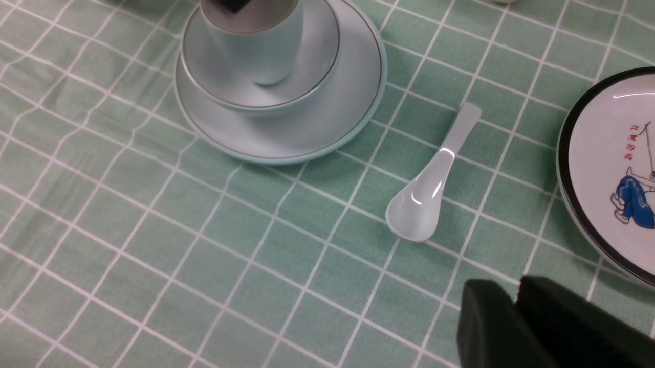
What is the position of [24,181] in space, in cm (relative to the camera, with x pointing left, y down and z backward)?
(26.0, -0.9, -38.8)

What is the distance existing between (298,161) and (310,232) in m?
0.057

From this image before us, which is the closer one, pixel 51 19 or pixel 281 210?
pixel 281 210

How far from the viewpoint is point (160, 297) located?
353mm

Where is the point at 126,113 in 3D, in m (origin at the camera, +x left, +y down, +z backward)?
(0.184, -0.069, -0.408)

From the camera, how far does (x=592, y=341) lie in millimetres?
81

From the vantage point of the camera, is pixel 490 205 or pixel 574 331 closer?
pixel 574 331

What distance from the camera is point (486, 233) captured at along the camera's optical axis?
365mm

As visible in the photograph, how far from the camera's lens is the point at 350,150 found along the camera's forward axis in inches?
15.43

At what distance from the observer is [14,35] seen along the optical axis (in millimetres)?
440

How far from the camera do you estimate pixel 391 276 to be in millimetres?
355

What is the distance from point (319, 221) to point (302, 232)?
0.016 m

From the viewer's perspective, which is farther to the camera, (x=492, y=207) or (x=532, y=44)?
(x=532, y=44)

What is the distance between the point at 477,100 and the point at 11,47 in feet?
1.418

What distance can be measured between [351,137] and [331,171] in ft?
0.107

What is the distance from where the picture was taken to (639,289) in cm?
34.8

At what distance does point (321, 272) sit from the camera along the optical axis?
0.357 metres

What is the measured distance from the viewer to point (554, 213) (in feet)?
1.212

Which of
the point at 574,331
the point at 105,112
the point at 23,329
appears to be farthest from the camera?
the point at 105,112

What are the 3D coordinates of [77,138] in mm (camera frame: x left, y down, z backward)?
(223, -46, -401)

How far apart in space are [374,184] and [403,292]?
3.53 inches

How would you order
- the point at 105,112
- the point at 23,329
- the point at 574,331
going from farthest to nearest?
the point at 105,112
the point at 23,329
the point at 574,331

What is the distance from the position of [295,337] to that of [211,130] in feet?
0.588
